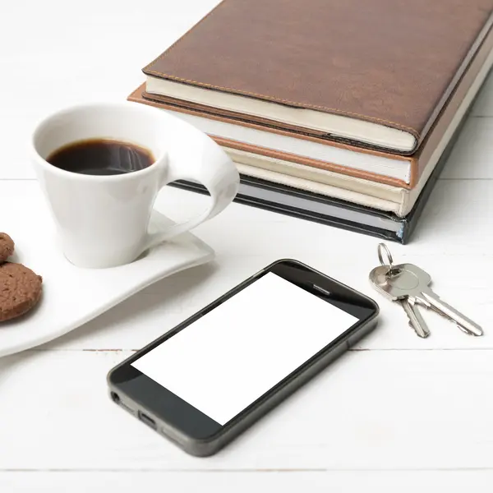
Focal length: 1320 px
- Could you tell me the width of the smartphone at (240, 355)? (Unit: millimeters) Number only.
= 58
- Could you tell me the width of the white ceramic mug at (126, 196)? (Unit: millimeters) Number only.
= 76
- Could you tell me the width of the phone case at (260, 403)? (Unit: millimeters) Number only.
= 57
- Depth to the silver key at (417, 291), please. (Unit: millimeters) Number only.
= 684
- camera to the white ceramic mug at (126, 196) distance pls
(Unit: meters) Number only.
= 0.64
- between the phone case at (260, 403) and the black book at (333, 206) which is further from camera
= black book
